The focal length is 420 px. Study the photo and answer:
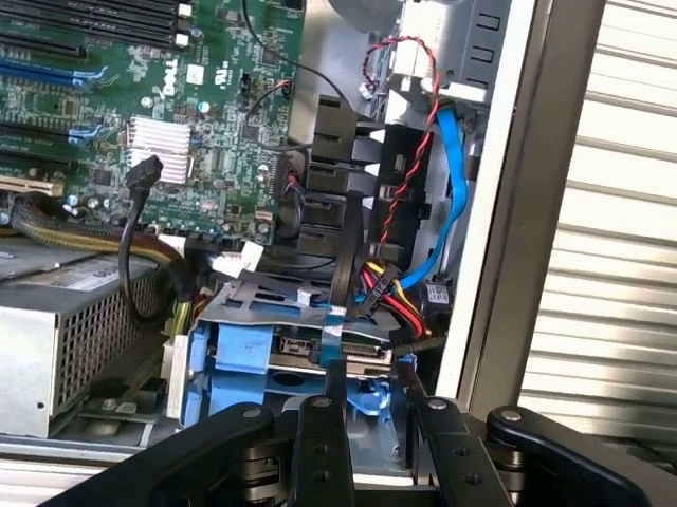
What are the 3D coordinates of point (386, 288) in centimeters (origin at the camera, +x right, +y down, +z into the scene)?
(2.0, 1.3, 17.0)

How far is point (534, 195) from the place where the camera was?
19.3cm

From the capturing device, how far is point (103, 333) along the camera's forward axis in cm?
24.0

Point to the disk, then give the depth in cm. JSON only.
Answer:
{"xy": [277, 350], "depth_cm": 21.5}

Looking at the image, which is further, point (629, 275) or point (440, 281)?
point (629, 275)

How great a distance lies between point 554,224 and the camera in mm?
199

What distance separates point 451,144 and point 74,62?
0.933 feet

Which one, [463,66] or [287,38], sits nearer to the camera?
[463,66]

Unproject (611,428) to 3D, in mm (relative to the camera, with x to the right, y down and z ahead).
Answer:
(279, 174, 419)

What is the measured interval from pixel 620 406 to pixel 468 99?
38.9cm

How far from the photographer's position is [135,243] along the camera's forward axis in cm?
25.5

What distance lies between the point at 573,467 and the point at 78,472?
20.9 centimetres

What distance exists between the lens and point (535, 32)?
0.185 m

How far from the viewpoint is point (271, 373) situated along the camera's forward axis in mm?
236

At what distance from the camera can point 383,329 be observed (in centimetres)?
23.0

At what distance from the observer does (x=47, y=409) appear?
19.4 centimetres

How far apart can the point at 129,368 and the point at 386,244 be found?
0.577 feet

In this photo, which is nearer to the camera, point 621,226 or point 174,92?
point 174,92
